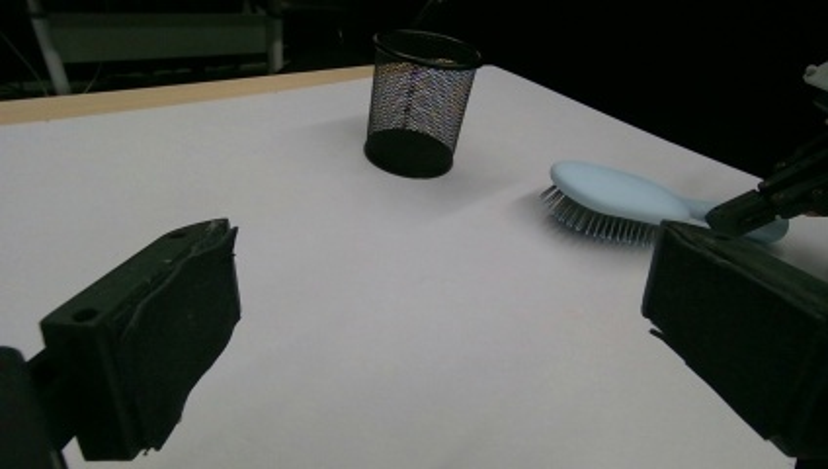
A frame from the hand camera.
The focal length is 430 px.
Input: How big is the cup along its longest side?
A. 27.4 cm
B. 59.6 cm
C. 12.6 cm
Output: C
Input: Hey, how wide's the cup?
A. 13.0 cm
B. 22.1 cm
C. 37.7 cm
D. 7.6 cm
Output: D
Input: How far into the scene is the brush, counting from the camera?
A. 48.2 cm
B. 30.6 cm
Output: B
